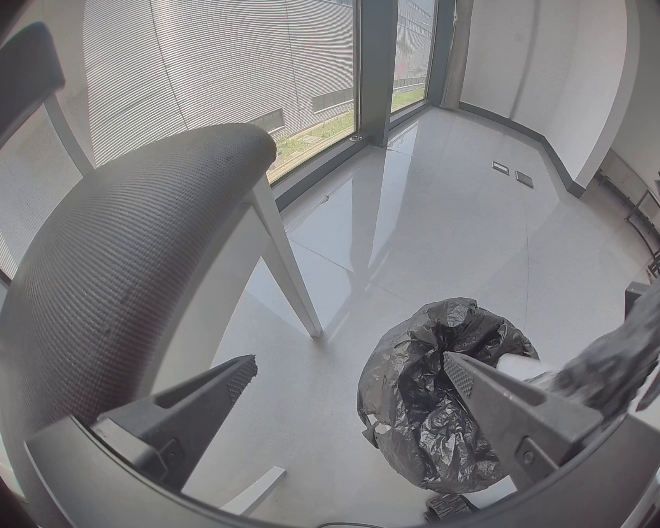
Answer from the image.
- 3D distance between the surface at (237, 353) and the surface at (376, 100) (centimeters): 119
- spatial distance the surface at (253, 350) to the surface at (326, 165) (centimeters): 75
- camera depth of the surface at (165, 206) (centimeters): 7
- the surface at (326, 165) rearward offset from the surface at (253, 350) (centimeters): 36
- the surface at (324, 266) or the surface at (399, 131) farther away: surface at (399, 131)
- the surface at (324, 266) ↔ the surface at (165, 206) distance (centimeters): 52
